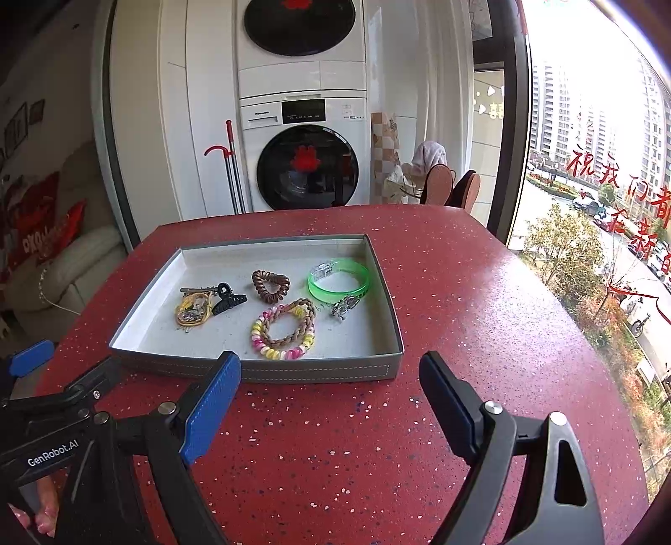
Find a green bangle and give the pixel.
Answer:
(339, 281)

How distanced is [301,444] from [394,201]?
1.047 metres

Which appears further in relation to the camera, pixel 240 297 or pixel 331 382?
pixel 240 297

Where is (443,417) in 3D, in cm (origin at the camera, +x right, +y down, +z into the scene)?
(4.3, 5.0, 8.2)

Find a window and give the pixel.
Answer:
(596, 189)

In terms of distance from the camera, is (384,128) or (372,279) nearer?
(372,279)

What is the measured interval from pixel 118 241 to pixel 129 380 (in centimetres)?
112.2

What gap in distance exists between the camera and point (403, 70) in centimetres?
94.9

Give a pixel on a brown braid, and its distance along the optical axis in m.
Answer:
(283, 331), 0.254 m

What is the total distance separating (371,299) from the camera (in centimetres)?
28.6

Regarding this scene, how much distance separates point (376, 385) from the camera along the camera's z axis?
20.6cm

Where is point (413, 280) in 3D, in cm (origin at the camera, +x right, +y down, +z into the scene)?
(11.1, -0.8, 32.4)

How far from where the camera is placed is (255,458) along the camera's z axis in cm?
15.5

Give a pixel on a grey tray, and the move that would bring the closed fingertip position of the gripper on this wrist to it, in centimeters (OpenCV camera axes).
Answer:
(294, 372), offset (-2.8, 3.2, 6.7)

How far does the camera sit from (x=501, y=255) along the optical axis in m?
0.370

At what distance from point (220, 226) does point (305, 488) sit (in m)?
0.497

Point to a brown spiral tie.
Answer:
(271, 285)

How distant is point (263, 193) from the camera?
1204mm

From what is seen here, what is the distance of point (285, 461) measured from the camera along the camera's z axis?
154 millimetres

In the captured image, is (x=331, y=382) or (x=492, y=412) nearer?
(x=492, y=412)

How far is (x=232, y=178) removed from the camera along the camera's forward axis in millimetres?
952

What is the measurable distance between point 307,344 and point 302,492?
13.2 cm
